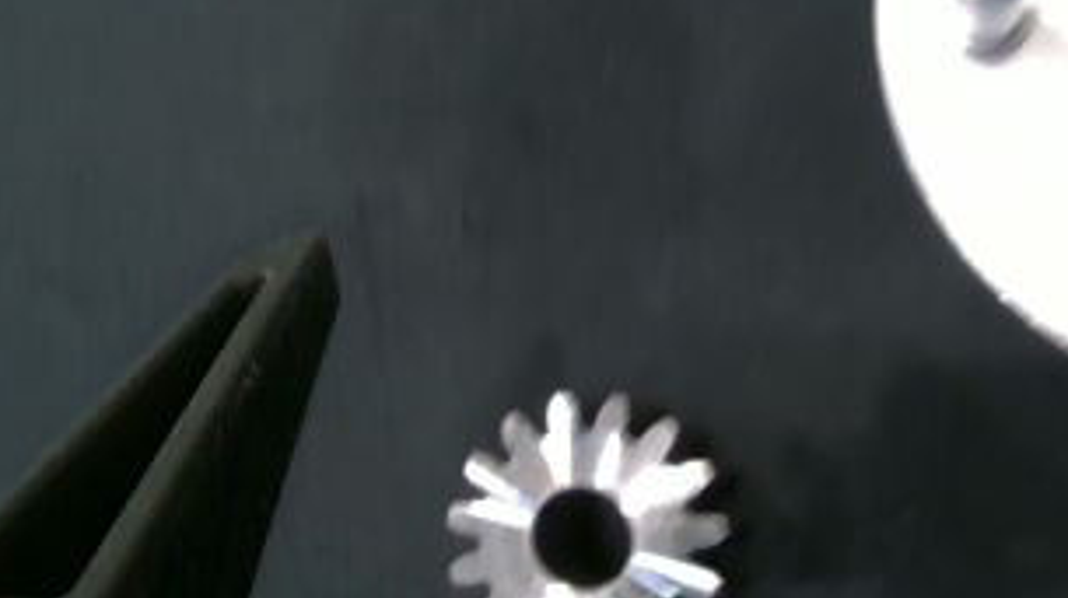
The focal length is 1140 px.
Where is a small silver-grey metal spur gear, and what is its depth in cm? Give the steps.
Pixel: (590, 529)
Edges: (452, 530), (710, 547)
Span in the image = √((710 - 452)² + (547 - 530)²) = 259 px
Real span ≈ 4.0 cm
Distance = focal length · real span / span in the image = 1140 · 4.0 / 259 = 17.6 cm
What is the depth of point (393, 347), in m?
0.20
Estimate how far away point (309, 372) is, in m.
0.12
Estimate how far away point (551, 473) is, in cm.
17.0
